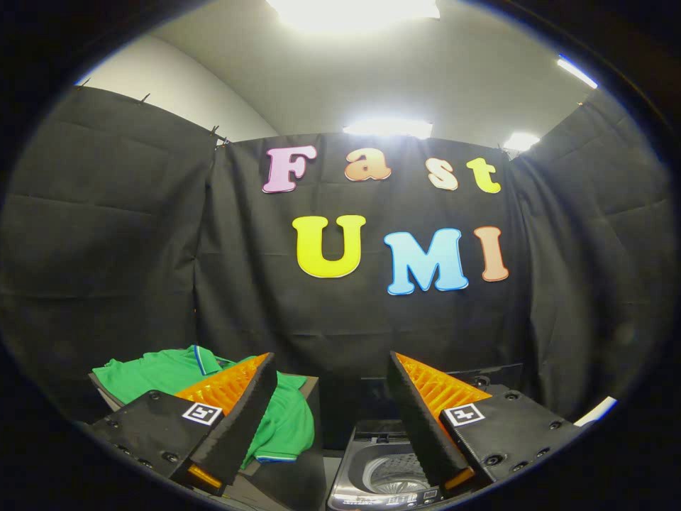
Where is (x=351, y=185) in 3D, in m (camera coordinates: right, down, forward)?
(0.054, -0.395, 1.097)

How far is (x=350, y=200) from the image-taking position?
1082 millimetres

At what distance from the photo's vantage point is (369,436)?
33.2 centimetres

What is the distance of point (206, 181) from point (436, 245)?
119.9 cm

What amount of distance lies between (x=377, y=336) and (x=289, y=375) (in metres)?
0.590

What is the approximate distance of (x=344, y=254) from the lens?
101.8 centimetres

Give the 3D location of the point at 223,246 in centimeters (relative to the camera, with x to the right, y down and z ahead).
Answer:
(-53.4, -5.1, 96.5)

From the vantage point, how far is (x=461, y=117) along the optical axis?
77.91 inches

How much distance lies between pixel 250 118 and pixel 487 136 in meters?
2.868

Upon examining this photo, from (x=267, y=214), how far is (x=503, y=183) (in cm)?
128.4

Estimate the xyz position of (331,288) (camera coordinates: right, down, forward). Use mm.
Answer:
(-38, 162, 985)

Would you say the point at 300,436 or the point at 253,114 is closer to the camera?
the point at 300,436

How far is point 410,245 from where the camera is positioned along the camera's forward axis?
3.212 ft

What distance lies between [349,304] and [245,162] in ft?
3.232

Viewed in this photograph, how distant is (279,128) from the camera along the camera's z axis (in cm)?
251.8

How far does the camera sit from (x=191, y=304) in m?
0.875

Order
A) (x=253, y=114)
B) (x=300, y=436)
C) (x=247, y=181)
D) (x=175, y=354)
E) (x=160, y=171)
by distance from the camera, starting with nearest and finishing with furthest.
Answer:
1. (x=300, y=436)
2. (x=175, y=354)
3. (x=160, y=171)
4. (x=247, y=181)
5. (x=253, y=114)

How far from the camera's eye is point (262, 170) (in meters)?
1.099

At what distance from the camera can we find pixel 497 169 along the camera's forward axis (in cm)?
104.4

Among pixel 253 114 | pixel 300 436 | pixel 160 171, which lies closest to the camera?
pixel 300 436

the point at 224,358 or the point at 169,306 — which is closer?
the point at 169,306

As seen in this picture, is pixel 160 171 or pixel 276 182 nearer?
pixel 160 171

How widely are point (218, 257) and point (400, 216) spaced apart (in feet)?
2.800
